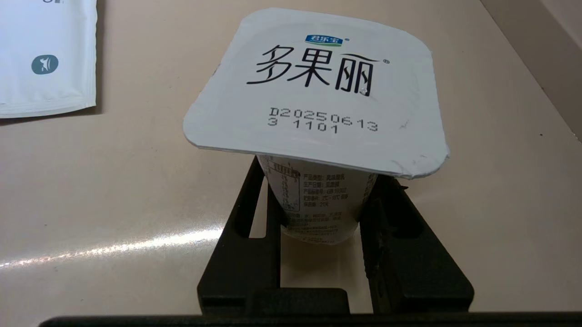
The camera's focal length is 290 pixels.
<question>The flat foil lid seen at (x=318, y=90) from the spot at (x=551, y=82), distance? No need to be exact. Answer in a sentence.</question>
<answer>The flat foil lid seen at (x=318, y=90) and the spot at (x=551, y=82) are 18 cm apart.</answer>
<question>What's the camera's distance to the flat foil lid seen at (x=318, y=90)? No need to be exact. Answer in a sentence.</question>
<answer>The distance from the camera to the flat foil lid seen at (x=318, y=90) is 8 cm.</answer>
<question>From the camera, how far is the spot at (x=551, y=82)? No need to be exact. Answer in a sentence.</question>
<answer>The range from the camera to the spot at (x=551, y=82) is 17 cm.</answer>
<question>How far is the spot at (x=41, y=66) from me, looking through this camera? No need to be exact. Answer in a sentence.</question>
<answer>From where the picture was taken, the spot at (x=41, y=66) is about 16 cm away.</answer>
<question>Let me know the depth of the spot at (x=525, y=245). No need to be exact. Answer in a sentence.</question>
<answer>In this image, the depth of the spot at (x=525, y=245) is roughly 14 cm.</answer>
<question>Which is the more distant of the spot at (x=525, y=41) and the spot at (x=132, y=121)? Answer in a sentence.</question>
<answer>Of the spot at (x=525, y=41) and the spot at (x=132, y=121), the one farther from the camera is the spot at (x=525, y=41).</answer>
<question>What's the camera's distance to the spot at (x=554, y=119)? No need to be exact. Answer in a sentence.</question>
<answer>The spot at (x=554, y=119) has a depth from the camera of 17 cm.</answer>
